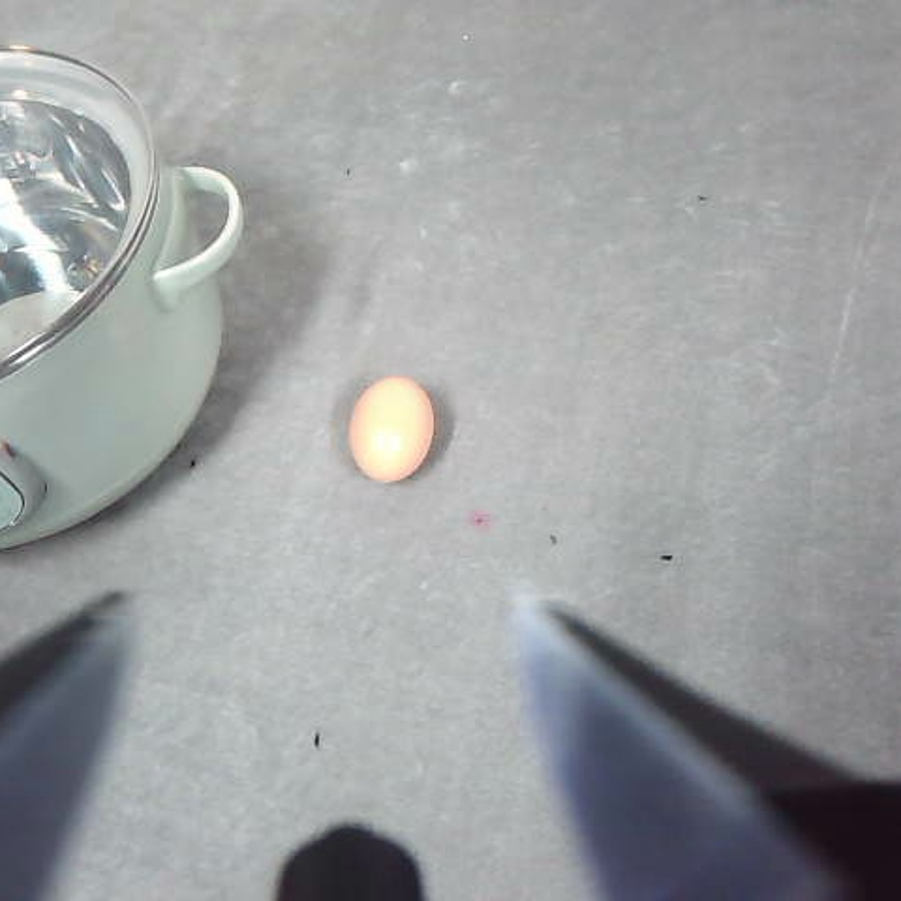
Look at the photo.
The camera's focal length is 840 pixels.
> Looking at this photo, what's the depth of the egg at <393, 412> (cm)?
42.2 cm.
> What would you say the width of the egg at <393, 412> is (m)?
0.043 m.
